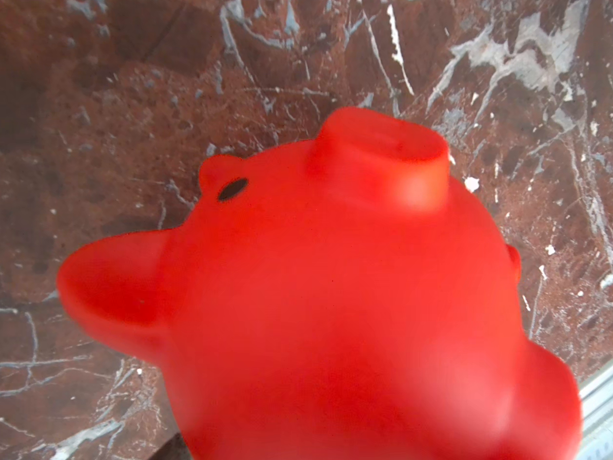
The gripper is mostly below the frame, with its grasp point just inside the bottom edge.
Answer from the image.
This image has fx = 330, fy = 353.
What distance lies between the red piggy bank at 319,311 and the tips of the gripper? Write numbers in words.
Fifty-four millimetres.
